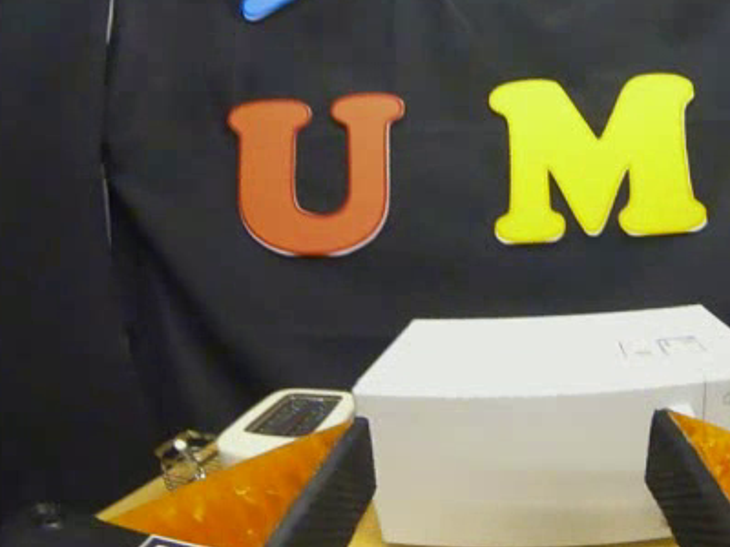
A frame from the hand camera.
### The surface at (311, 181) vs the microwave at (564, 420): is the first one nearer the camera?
no

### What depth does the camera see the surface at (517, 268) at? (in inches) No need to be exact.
35

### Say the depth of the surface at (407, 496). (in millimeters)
547

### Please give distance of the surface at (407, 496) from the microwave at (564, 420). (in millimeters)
183

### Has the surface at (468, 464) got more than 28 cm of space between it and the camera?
yes

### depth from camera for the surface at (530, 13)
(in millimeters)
828

